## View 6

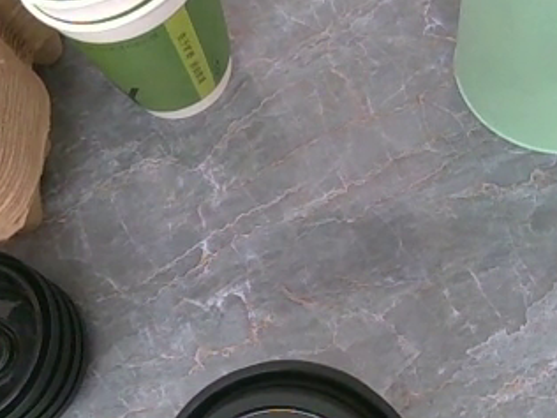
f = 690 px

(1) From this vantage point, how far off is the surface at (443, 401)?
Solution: roughly 12.4 in
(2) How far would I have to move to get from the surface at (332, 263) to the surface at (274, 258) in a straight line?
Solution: roughly 1.2 in
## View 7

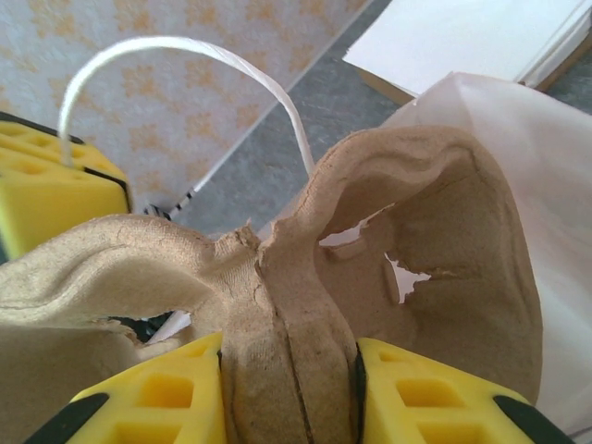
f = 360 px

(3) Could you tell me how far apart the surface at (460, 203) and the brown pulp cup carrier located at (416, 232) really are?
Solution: roughly 0.8 in
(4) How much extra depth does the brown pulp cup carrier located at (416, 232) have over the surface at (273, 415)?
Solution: roughly 2.7 in
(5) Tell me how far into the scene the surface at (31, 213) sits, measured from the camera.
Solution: roughly 4.4 in
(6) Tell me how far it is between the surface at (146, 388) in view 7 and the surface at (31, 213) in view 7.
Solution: roughly 3.1 in
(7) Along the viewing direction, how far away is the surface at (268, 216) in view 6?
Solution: roughly 14.2 in
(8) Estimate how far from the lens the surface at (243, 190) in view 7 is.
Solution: roughly 22.4 in
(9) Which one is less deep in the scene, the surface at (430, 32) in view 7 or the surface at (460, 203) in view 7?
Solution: the surface at (460, 203) in view 7
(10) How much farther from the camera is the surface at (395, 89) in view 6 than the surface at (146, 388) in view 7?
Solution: 12.1 in
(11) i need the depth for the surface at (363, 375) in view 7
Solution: roughly 2.9 in
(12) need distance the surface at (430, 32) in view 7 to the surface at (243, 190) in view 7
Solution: roughly 13.1 in
